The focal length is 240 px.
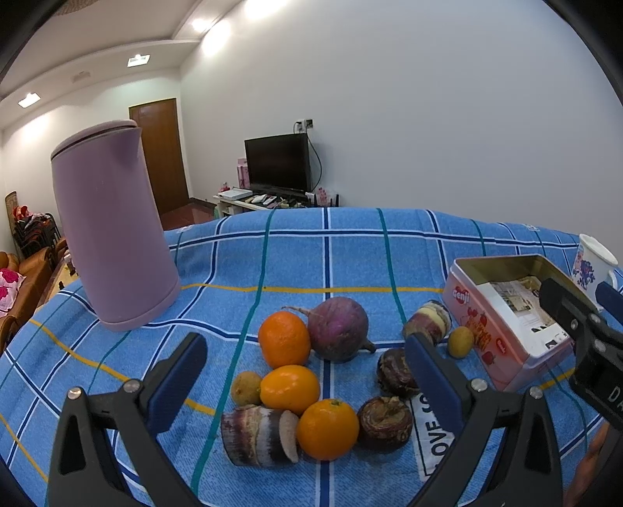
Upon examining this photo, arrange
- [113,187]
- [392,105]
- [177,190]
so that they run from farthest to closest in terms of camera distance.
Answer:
[177,190], [392,105], [113,187]

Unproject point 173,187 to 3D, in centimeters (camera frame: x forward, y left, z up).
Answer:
(366.7, 237.5, 144.4)

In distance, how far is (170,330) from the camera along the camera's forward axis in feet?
0.668

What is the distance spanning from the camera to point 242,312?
0.790ft

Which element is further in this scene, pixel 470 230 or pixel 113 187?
pixel 470 230

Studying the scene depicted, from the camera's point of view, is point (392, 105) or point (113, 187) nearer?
point (113, 187)

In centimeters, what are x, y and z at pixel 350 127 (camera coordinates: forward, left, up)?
(135.8, -29.7, 91.9)

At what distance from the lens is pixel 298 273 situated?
0.284 m

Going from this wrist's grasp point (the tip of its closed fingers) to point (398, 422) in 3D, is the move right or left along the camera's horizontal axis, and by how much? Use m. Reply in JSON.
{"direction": "right", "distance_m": 0.056}

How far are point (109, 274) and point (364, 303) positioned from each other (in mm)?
282

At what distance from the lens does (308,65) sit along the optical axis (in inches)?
51.46

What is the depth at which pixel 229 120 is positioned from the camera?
2266mm

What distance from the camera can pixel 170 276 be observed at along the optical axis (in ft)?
0.883

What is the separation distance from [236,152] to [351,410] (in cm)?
276.9

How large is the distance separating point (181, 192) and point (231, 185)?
176.6 cm

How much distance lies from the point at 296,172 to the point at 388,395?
1.727m

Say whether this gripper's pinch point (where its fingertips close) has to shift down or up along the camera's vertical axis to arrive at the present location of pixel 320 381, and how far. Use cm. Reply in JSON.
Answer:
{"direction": "down", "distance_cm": 5.4}

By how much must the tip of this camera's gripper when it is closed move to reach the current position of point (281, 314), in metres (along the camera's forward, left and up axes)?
(0.050, 0.018, -0.002)

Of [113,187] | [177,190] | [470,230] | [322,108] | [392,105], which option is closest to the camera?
[113,187]

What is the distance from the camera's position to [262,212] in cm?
34.7

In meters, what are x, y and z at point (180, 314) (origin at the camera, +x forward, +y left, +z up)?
(0.231, 0.136, -0.051)

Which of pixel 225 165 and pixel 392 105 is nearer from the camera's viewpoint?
pixel 392 105

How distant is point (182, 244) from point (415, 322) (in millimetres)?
338

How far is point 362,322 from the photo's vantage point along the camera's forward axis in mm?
172

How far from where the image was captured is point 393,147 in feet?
3.999

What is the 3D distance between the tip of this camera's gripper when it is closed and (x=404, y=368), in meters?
0.079

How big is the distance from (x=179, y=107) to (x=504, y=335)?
4.807m
